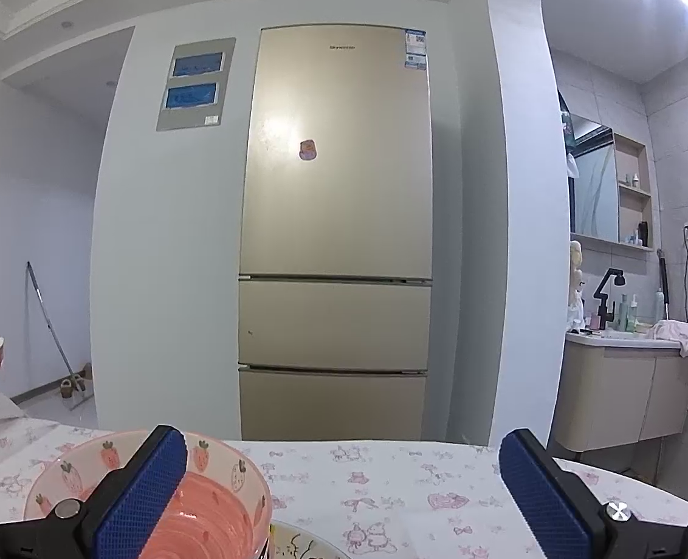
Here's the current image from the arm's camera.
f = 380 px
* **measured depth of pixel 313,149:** 99cm
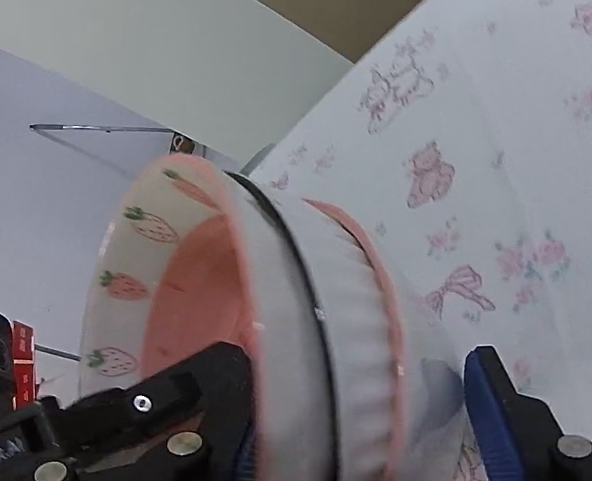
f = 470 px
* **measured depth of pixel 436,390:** 10cm
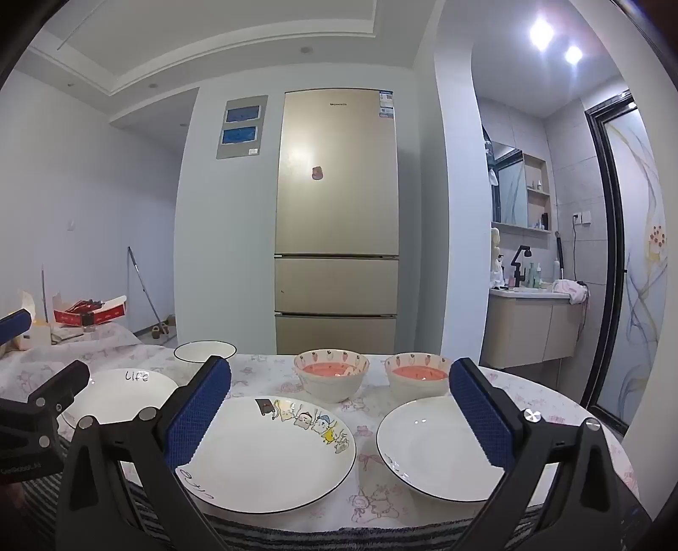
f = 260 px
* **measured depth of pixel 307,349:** 110cm
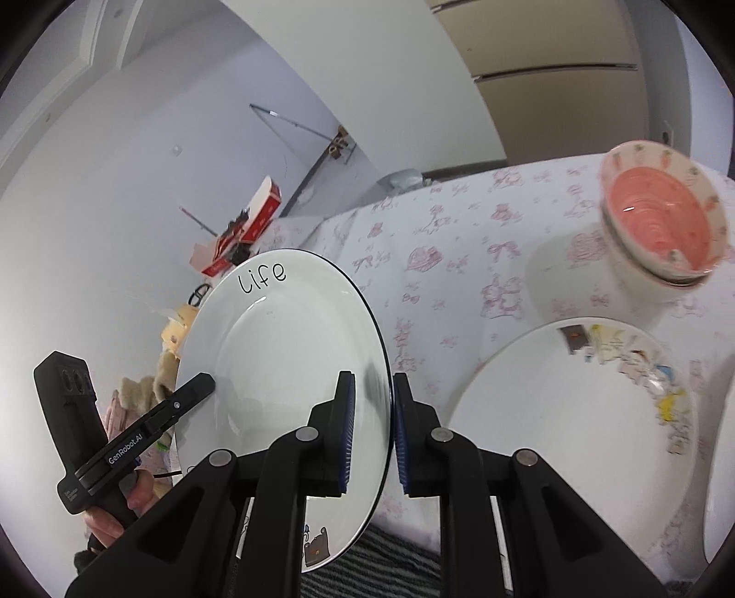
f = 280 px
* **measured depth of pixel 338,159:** 269cm
